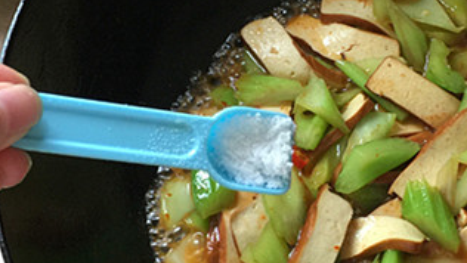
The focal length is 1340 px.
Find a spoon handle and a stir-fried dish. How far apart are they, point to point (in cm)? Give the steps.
Spoon handle: at (118, 133), depth ≈ 45.2 cm
Stir-fried dish: at (411, 214), depth ≈ 52.9 cm
Offset in the image plane ≈ 10.3 cm
Depth offset = 52.9 - 45.2 = 7.7 cm
Total distance = √(offset in the image plane² + depth offset²) = √(10.3² + 7.7²) = 12.9 cm
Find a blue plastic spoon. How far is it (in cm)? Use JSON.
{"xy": [172, 141], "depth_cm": 46.1}
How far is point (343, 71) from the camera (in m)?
0.56
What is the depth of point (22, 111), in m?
0.41
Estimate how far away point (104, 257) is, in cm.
51.9
